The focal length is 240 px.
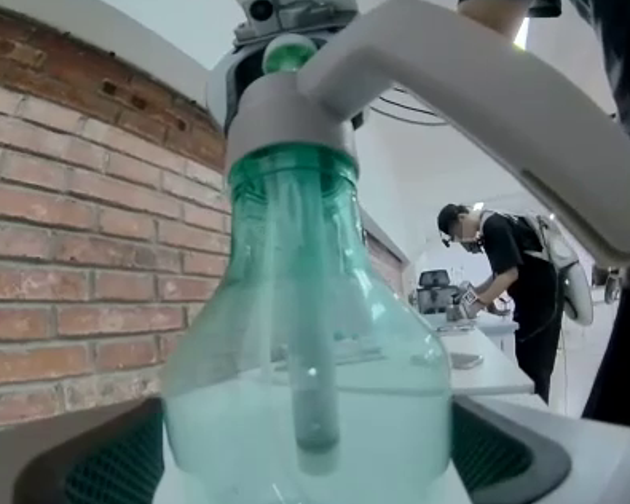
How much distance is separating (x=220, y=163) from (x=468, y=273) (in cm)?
418.4

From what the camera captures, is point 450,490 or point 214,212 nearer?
point 450,490

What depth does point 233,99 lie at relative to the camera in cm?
14.3

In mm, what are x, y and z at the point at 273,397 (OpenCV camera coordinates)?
(-12, 41, 59)

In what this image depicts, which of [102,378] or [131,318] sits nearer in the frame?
[102,378]

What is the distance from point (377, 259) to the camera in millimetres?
1926

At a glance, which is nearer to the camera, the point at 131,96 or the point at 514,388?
the point at 514,388

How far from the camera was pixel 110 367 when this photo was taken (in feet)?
0.971

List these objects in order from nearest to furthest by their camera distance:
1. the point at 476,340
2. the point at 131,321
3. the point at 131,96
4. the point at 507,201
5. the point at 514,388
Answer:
1. the point at 514,388
2. the point at 131,321
3. the point at 131,96
4. the point at 476,340
5. the point at 507,201

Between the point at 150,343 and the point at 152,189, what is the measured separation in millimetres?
310

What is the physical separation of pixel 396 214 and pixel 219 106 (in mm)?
2182

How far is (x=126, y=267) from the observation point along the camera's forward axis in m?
0.369

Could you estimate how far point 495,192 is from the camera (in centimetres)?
263.7

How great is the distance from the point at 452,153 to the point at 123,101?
3049mm

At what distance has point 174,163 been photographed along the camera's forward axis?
502 millimetres

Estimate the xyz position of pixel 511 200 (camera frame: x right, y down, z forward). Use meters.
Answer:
(2.489, -0.730, 2.590)

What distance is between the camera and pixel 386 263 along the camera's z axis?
222.0 centimetres

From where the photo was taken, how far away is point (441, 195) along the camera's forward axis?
2.839 meters

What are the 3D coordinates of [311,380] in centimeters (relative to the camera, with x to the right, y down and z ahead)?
(-0.1, 3.6, 6.1)

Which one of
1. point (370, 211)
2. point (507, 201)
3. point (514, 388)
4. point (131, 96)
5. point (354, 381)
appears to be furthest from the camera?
point (507, 201)

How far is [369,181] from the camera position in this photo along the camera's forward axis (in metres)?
1.473

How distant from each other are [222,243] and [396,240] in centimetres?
170.8

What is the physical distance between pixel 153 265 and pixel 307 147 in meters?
0.453
